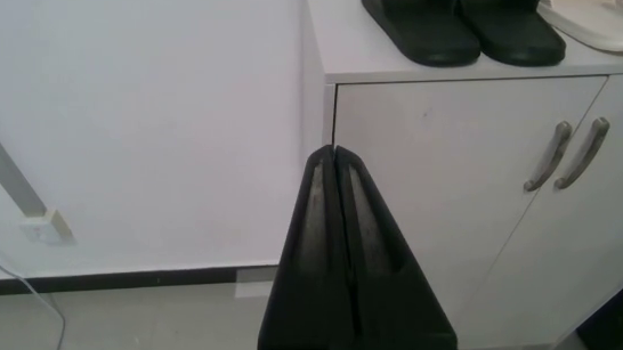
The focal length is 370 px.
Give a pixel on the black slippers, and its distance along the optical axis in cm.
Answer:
[464,10], 39.3 cm

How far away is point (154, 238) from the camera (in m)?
0.909

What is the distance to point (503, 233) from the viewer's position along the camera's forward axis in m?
0.516

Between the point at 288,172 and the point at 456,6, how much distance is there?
1.575 ft

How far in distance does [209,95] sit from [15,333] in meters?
0.841

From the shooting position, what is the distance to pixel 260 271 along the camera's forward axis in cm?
103.7

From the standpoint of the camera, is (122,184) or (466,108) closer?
(466,108)

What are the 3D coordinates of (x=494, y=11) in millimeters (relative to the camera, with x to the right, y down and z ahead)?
(192, -172, 396)

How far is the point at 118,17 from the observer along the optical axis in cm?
56.3

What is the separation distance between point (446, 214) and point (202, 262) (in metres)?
0.725

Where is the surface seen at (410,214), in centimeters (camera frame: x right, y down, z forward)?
(12.0, 4.9, 46.0)

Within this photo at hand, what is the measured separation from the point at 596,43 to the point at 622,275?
46.9cm

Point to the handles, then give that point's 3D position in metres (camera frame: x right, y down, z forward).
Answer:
(557, 152), at (0.261, -0.024, 0.401)

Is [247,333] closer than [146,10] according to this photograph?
No

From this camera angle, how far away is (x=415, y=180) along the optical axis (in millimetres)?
419

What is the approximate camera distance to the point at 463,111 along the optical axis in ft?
1.184

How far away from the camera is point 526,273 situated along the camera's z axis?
601mm

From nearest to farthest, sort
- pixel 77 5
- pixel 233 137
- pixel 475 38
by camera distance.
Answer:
pixel 475 38 → pixel 77 5 → pixel 233 137

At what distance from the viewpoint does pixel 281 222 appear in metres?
0.892
